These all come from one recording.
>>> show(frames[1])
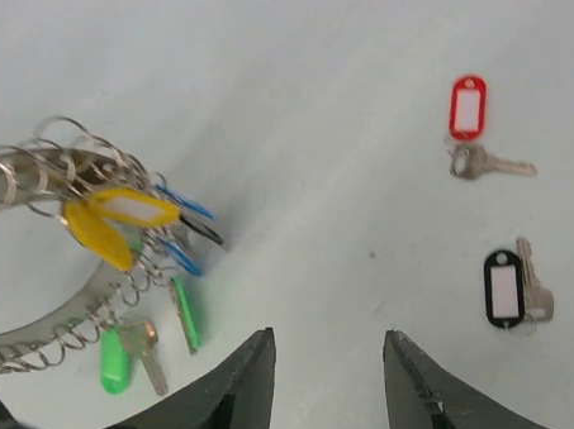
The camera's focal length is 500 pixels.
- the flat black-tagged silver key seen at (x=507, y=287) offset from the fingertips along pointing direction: 10.5 centimeters.
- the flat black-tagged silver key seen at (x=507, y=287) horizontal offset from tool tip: Right by 10.6 centimeters.
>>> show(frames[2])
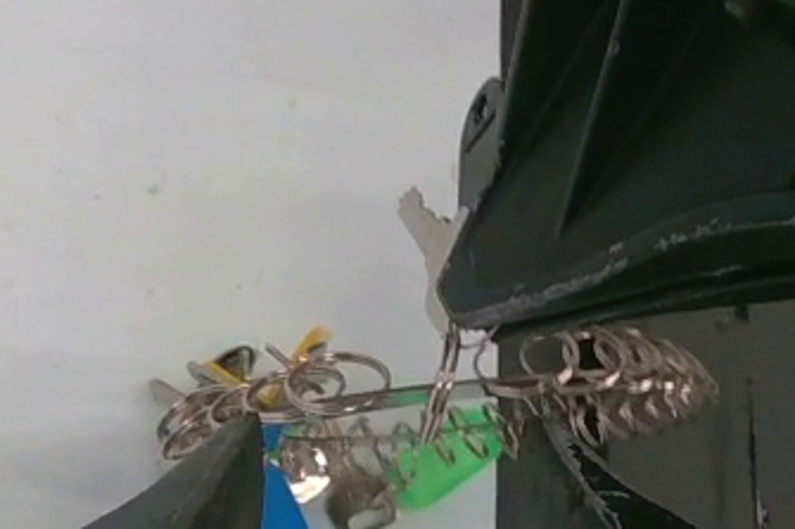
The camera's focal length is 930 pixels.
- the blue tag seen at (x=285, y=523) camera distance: 32.3 centimeters.
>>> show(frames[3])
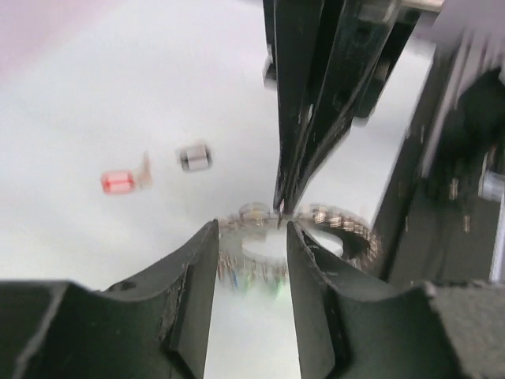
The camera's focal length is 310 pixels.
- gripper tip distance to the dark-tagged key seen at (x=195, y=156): 36.6 centimeters.
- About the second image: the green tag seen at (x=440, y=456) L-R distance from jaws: Right by 1.7 centimeters.
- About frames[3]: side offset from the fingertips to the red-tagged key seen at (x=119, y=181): Left by 20.5 centimeters.
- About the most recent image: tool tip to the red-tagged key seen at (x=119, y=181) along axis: 23.1 centimeters.
